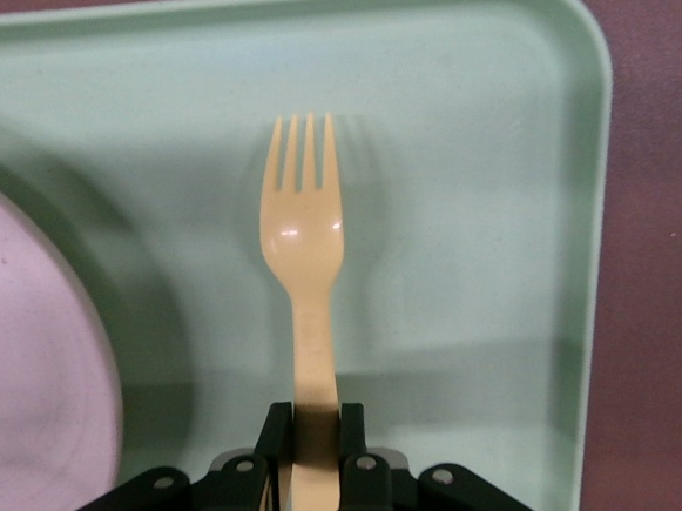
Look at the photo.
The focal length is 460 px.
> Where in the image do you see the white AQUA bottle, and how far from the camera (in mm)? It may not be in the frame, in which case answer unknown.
unknown
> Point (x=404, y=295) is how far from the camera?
roughly 164 millimeters
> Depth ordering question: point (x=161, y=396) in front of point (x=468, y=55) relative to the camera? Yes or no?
no
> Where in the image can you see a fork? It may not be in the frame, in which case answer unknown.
(x=303, y=244)
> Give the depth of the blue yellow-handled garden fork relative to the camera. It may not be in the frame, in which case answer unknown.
unknown
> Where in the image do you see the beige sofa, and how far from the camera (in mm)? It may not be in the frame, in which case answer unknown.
unknown
